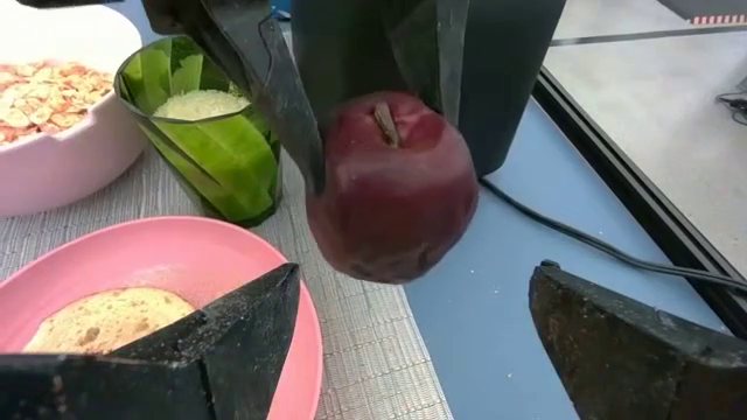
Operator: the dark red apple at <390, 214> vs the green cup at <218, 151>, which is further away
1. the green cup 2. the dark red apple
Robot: 1. the green cup
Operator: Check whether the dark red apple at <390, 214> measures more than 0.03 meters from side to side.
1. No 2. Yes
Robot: 2. Yes
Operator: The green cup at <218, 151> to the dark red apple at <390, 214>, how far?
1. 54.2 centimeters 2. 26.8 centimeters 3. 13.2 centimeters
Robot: 3. 13.2 centimeters
